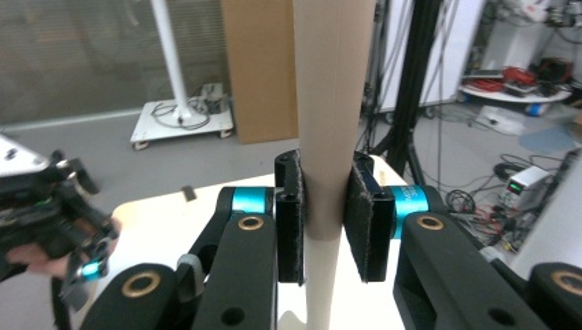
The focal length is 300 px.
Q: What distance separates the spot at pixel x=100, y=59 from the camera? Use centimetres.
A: Around 218.5 cm.
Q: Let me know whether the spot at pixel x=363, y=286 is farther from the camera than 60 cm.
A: nope
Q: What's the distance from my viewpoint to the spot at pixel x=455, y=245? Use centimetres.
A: Roughly 6.1 cm from the viewpoint.
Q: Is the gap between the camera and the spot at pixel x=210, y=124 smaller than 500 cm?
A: yep
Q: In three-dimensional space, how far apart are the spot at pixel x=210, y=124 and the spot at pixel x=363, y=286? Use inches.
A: approx 72.3 in
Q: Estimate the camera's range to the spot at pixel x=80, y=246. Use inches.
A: The camera is 9.5 in from the spot at pixel x=80, y=246.
